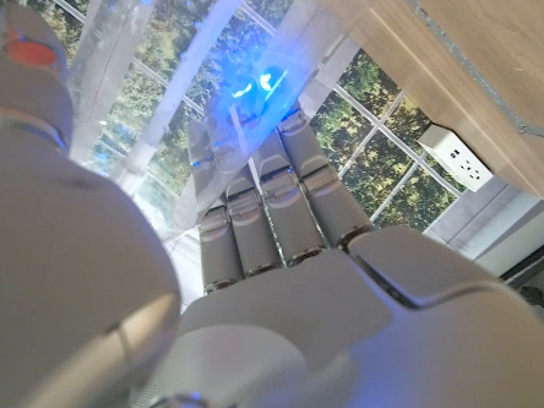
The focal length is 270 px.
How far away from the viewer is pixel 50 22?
53.4 cm

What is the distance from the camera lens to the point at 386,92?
60.2 cm

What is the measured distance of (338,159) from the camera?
0.64 m

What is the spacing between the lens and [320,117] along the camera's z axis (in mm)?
606

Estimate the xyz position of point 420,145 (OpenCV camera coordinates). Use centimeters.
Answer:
(33.0, -12.1, 63.8)

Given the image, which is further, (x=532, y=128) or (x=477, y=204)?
(x=477, y=204)

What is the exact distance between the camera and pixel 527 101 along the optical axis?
1.011 feet

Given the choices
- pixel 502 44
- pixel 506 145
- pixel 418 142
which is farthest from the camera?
pixel 418 142

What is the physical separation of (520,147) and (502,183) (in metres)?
0.30

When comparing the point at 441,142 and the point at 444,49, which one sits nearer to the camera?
the point at 444,49

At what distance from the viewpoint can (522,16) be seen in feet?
0.72

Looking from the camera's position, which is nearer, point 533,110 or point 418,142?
point 533,110

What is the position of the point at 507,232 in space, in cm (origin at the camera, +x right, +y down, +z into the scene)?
(57.8, 6.4, 71.6)

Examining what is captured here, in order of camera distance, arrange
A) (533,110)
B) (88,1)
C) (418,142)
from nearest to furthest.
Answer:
(533,110)
(88,1)
(418,142)

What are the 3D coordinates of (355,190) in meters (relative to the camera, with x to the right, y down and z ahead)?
(0.196, -0.029, 0.664)

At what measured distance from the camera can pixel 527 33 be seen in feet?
0.76

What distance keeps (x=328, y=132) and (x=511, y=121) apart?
0.31 metres

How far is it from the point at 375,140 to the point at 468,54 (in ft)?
1.05

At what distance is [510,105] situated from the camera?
1.121ft

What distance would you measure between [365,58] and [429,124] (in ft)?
0.65

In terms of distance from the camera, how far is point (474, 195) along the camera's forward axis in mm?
680

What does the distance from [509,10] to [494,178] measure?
53.7cm

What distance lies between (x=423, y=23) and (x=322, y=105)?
0.28m
